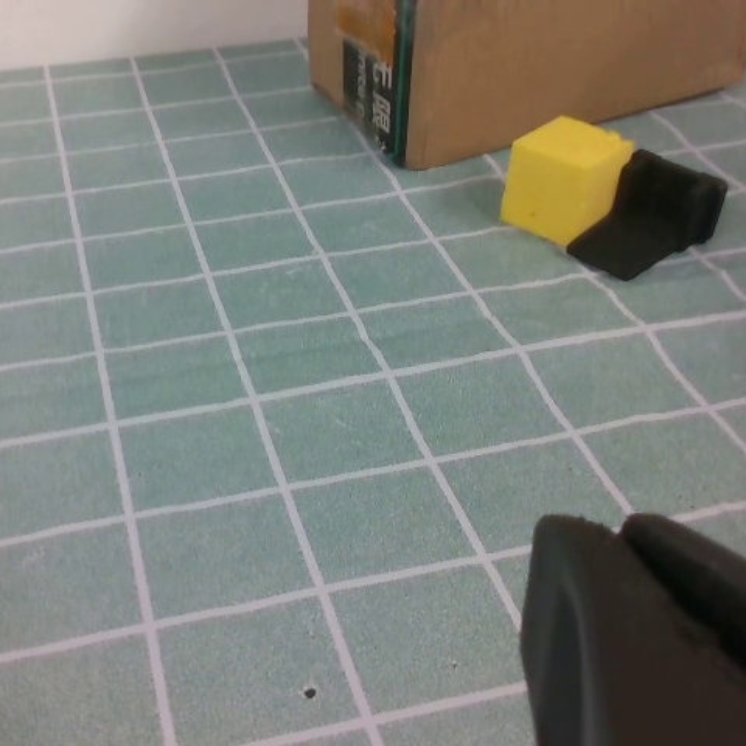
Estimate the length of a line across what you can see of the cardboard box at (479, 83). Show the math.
Real size: about 21.7 cm
Edges: (316, 83), (728, 83)
Size in pixels = 728 - 316 = 412 px
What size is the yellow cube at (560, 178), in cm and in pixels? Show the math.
Real size: about 4.9 cm
Edges: (538, 234), (583, 123)
Size in pixels = sqrt((583 - 538)^2 + (234 - 123)^2) = 120 px
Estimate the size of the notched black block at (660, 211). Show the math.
Real size: about 5.0 cm
Edges: (616, 275), (690, 169)
Size in pixels = sqrt((690 - 616)^2 + (275 - 169)^2) = 129 px
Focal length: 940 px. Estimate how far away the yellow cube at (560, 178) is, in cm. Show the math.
Distance from the camera = focal length * real size / size in pixels = 940 * 4.9 / 120 = 38.4 cm
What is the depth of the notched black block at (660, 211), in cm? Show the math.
Distance from the camera = focal length * real size / size in pixels = 940 * 5.0 / 129 = 36.4 cm
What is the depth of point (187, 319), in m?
0.374
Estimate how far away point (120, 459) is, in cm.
31.4
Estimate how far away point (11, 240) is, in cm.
43.0
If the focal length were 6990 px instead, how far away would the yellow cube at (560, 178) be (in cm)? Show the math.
Distance from the camera = focal length * real size / size in pixels = 6990 * 4.9 / 120 = 285.4 cm
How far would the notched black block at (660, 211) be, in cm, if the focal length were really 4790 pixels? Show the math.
Distance from the camera = focal length * real size / size in pixels = 4790 * 5.0 / 129 = 185.7 cm
